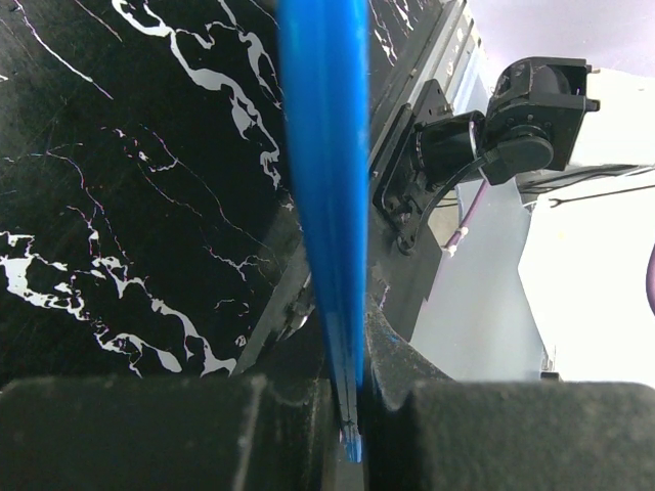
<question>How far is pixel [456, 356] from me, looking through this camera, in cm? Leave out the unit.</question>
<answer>45.2</answer>
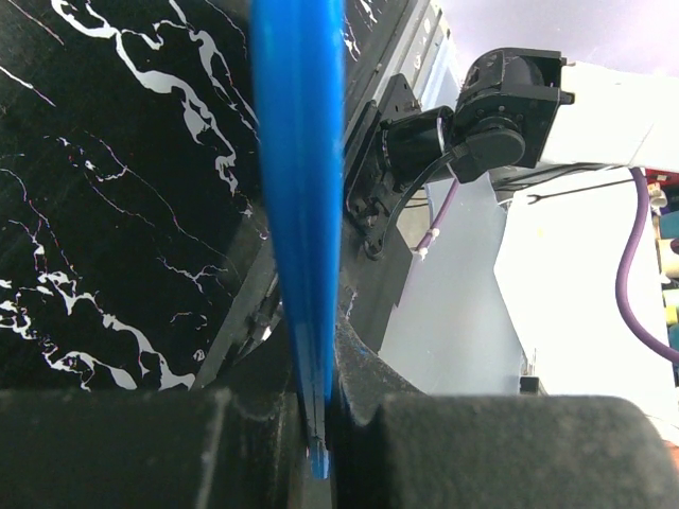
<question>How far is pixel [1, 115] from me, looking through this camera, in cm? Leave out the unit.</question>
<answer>17.2</answer>
